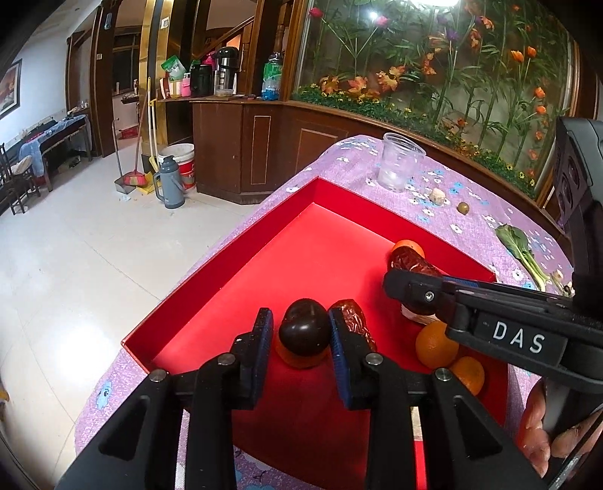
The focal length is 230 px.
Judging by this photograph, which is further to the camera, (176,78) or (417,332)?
(176,78)

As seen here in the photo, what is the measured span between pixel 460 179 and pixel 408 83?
0.820m

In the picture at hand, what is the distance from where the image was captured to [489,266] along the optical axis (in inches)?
10.11

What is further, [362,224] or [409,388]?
[362,224]

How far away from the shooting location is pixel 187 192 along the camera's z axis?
5.272 feet

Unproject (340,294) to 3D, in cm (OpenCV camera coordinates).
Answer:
(3.1, 3.1, 17.7)

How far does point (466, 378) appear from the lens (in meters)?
0.111

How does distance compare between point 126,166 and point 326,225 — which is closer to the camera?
point 326,225

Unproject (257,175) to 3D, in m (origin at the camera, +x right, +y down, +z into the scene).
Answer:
(-0.292, -0.529, 1.473)

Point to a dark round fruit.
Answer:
[303, 327]

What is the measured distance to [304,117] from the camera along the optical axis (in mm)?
1185

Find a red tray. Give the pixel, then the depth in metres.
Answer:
(222, 264), 0.146 metres

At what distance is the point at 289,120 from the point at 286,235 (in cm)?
128.1

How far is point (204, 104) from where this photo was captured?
1142 mm

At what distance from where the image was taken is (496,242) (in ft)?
1.014

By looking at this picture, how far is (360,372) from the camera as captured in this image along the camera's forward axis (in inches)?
2.85

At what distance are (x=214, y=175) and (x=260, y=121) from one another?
51.8cm

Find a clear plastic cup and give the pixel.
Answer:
(399,161)

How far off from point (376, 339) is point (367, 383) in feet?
0.301

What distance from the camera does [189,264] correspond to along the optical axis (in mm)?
1142
